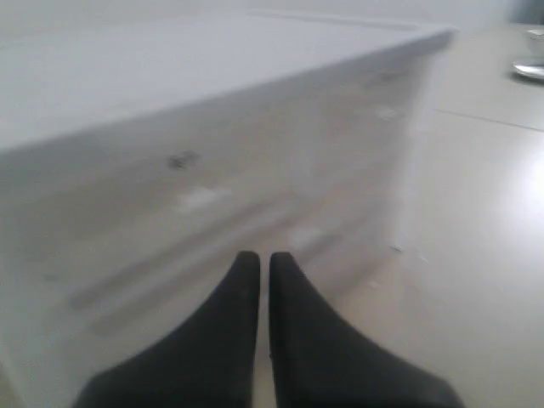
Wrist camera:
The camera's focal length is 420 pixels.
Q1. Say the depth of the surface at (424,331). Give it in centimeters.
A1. The camera is 36.0 centimeters from the surface at (424,331).

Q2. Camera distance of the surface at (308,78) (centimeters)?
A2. 23.4 centimeters or so.

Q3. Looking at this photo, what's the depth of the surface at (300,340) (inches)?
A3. I'd say 2.7 inches.

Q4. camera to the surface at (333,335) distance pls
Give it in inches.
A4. That's 2.8 inches.

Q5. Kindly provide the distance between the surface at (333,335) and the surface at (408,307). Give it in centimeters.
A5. Looks like 34.4 centimeters.

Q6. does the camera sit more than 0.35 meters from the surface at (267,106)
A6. No

